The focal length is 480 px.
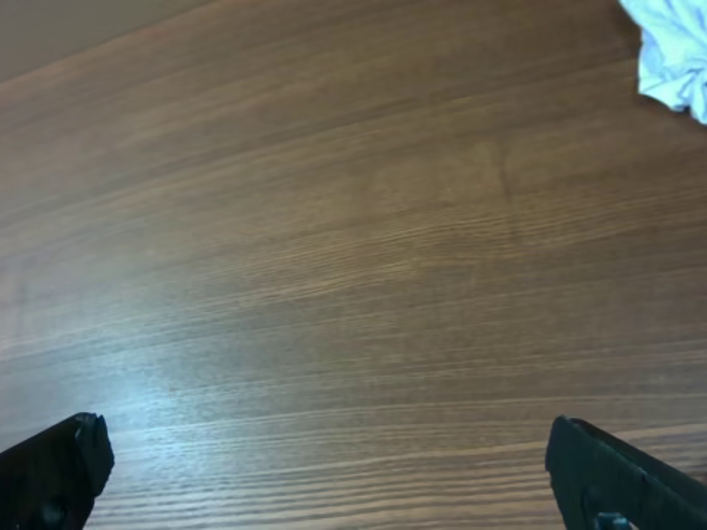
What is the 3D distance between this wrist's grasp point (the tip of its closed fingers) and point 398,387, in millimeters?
231

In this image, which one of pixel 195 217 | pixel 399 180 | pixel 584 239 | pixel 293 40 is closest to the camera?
pixel 584 239

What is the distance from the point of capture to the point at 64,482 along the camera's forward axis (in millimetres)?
78

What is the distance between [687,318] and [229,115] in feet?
1.31

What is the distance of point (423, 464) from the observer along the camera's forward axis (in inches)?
11.66

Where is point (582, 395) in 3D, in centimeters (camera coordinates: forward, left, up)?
(29.1, -13.6, -7.8)

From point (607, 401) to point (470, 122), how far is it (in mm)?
224

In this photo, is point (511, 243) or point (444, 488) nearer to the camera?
point (444, 488)

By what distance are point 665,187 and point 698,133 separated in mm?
50

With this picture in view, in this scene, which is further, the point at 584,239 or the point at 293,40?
the point at 293,40

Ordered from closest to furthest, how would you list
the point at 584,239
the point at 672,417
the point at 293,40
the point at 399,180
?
1. the point at 672,417
2. the point at 584,239
3. the point at 399,180
4. the point at 293,40

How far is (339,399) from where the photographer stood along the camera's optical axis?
1.062 ft

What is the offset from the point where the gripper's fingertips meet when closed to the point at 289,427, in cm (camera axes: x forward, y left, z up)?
(22.9, 3.9, -7.6)

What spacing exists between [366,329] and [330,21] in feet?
1.05

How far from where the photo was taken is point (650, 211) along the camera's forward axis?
324 mm

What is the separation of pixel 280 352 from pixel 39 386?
0.22m

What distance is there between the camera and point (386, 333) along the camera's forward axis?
0.33 meters

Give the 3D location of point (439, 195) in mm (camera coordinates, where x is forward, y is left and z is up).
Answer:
(367, -65, 53)

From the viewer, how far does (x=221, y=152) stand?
440mm

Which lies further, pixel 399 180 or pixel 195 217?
pixel 195 217

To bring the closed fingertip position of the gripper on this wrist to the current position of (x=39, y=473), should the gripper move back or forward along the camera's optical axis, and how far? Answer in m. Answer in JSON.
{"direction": "back", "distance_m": 0.023}

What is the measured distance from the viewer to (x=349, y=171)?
39.5 centimetres

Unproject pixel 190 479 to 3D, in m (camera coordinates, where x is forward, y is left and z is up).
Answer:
(0.326, 0.113, -0.149)

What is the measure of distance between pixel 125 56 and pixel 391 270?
423 millimetres

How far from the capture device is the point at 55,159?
498 mm

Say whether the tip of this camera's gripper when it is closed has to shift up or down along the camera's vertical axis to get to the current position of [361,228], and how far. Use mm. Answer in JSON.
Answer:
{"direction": "up", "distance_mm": 63}

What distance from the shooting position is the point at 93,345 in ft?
1.28
